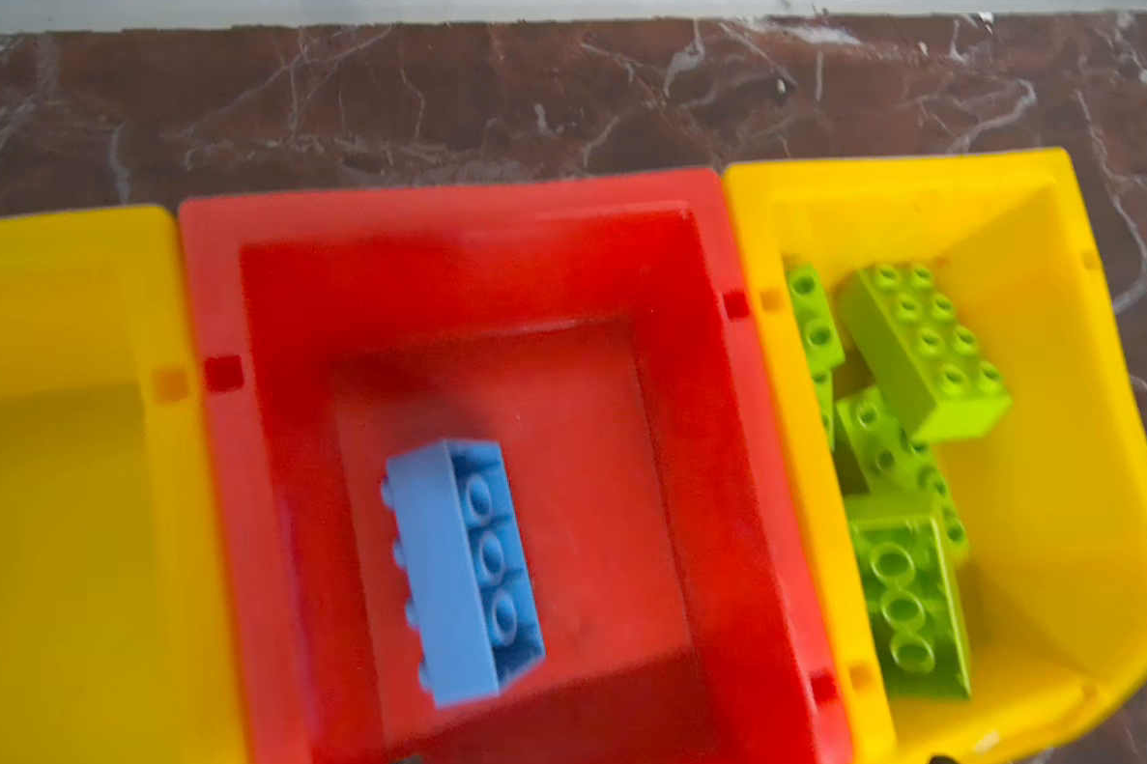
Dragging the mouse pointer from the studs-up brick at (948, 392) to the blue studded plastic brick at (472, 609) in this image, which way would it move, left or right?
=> Left
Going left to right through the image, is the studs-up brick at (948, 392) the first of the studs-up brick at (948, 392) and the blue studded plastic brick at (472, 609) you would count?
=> No
